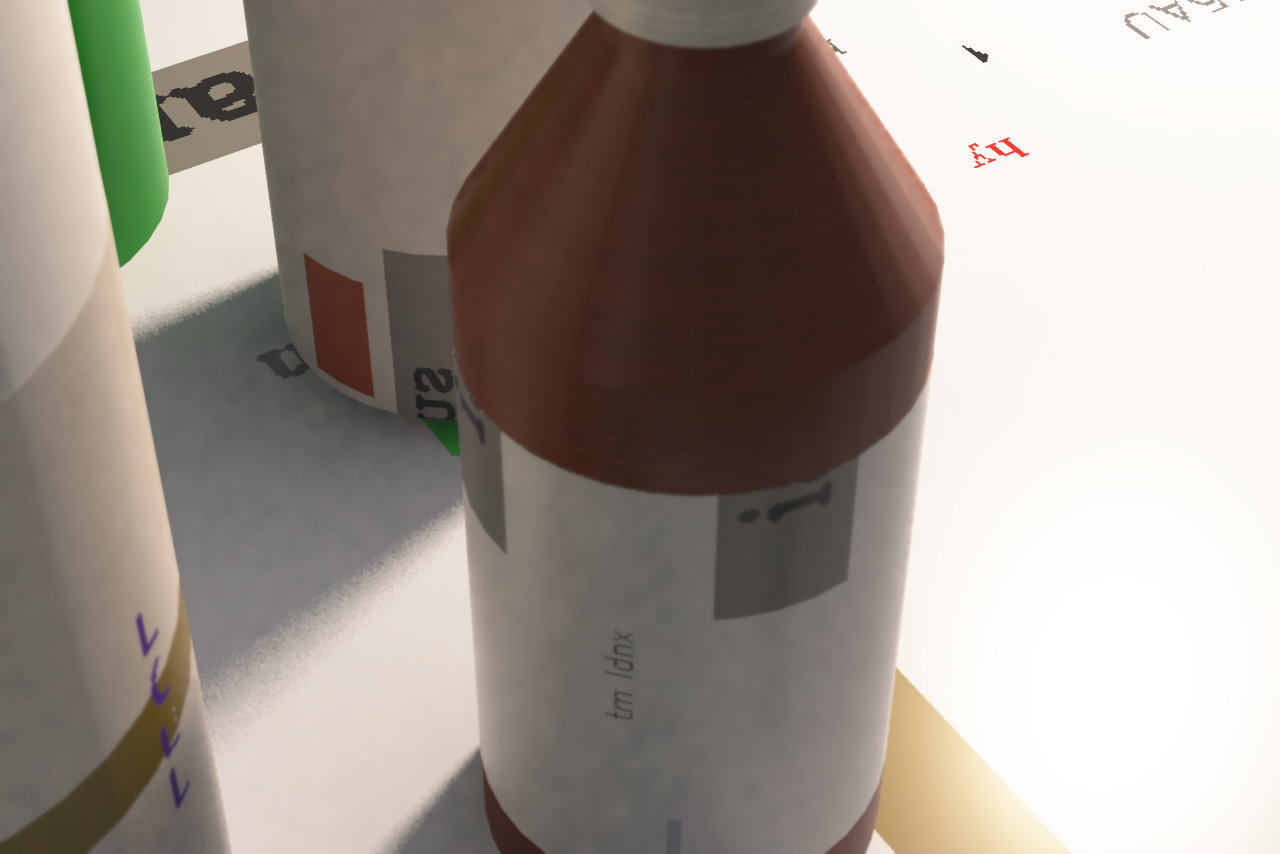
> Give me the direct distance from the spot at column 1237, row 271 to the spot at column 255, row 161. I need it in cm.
21.9
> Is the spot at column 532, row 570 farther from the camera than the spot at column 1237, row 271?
nope
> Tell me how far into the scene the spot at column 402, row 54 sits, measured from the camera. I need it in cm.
39.6
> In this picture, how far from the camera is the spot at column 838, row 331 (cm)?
29.2
